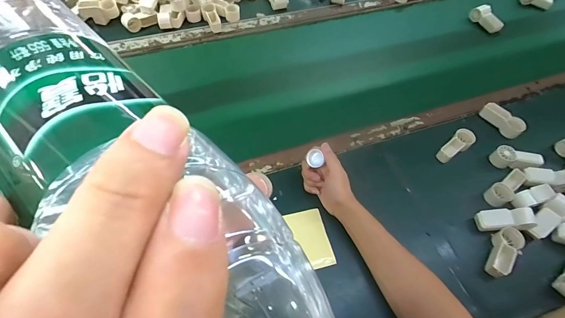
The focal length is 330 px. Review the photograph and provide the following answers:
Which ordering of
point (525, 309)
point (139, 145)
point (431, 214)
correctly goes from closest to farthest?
1. point (139, 145)
2. point (525, 309)
3. point (431, 214)

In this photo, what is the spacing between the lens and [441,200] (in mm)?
656

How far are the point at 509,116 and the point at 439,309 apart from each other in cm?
48.5

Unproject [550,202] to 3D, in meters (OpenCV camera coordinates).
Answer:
(0.493, 0.079, 0.605)

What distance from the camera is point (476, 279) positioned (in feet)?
1.869

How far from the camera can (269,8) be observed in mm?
1016

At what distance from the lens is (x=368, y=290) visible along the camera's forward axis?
56.0 cm

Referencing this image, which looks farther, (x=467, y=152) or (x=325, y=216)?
(x=467, y=152)

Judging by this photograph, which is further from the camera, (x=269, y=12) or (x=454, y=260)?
(x=269, y=12)

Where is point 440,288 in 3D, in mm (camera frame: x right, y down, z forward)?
(232, 192, 485)

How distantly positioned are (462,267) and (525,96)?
0.505 meters

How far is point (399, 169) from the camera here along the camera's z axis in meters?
0.672

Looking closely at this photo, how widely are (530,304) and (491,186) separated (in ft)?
0.700

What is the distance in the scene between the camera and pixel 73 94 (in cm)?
9.6

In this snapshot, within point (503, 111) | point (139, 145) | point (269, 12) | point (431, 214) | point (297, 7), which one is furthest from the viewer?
point (297, 7)

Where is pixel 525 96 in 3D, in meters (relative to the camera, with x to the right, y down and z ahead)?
(0.606, -0.157, 0.818)

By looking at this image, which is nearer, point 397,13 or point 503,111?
point 503,111

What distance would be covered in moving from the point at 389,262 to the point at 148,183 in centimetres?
52.6

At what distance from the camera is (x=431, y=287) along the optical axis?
0.487 meters

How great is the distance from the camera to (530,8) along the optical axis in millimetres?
1145

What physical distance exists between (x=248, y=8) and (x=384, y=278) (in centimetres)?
88.4

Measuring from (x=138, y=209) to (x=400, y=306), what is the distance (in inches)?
21.06

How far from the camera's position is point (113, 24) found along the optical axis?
904 mm
